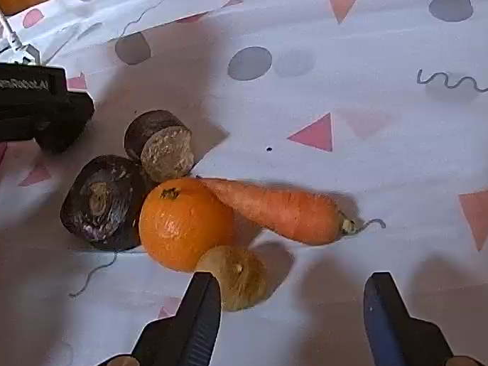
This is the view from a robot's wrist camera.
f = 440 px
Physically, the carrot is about 2 inches in length.
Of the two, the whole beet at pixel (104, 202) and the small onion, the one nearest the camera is the small onion.
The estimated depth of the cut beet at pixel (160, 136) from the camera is 8 inches.
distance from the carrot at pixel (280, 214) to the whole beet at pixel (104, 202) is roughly 3 inches
